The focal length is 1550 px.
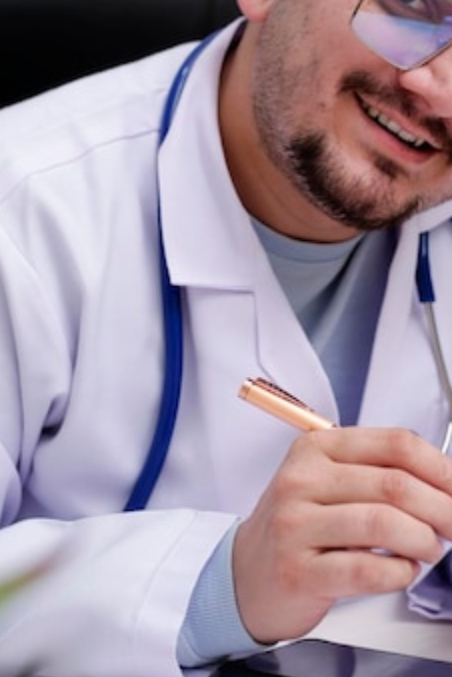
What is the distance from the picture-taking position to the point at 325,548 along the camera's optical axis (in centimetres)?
93

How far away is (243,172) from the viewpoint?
1371 mm

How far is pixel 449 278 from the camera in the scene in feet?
4.60

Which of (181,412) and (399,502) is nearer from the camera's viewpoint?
(399,502)

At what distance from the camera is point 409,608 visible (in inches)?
46.6

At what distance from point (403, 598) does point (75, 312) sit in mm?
337

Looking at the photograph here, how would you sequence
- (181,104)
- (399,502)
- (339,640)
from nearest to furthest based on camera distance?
1. (399,502)
2. (339,640)
3. (181,104)

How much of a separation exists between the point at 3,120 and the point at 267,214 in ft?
0.81

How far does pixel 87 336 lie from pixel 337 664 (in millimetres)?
344

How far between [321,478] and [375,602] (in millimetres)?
318

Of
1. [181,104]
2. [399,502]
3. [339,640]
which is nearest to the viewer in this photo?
[399,502]

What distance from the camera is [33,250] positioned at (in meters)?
1.18

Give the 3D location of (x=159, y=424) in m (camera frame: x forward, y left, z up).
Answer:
(1.19, 0.05, -0.07)

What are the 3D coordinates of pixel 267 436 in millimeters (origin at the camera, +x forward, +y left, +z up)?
(1239, -33, -78)

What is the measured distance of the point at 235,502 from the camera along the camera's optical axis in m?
1.26

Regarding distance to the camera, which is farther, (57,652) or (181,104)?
(181,104)

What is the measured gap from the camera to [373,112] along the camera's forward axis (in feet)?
4.08

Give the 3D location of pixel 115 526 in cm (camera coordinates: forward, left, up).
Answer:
(104, 7, -13)

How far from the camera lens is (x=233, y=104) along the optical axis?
1.37 m

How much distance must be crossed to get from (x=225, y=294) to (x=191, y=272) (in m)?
0.04

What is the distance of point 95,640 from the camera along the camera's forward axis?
0.97 meters

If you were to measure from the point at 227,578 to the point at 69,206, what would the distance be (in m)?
0.36
